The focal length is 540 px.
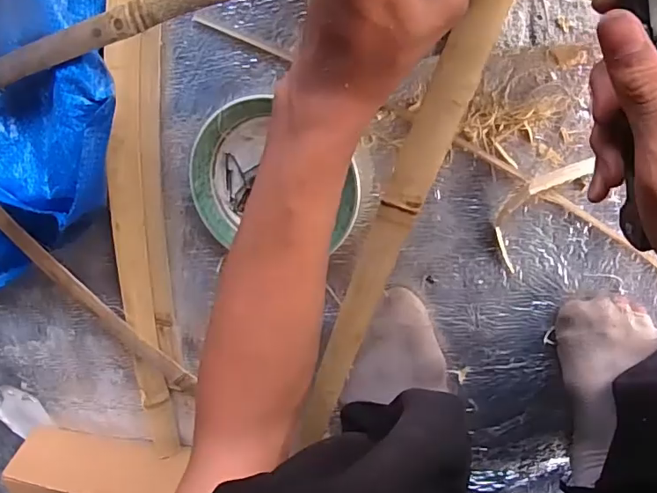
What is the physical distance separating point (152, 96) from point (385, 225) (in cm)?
21.4

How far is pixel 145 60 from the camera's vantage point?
1.266 ft

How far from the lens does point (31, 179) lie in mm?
356

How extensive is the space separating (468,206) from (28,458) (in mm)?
584

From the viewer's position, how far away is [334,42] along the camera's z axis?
0.228m

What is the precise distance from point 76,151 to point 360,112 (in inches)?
7.98

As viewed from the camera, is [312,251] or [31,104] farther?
[31,104]

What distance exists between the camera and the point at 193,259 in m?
0.471

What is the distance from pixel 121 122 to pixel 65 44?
10.1 centimetres

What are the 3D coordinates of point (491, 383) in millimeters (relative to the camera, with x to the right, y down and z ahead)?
(141, 121, 450)

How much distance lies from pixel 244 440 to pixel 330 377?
116mm

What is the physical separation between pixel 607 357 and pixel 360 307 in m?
0.209

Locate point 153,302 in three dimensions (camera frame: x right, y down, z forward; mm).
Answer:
(-161, 50, 475)

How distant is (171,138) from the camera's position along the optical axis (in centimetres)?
42.8

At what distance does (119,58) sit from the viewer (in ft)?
1.228

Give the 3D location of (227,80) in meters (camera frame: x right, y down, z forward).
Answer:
(-0.080, -0.125, 0.395)

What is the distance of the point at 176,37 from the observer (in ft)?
1.278

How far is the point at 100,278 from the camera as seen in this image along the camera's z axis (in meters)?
0.494

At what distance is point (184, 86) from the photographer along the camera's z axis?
0.405 m
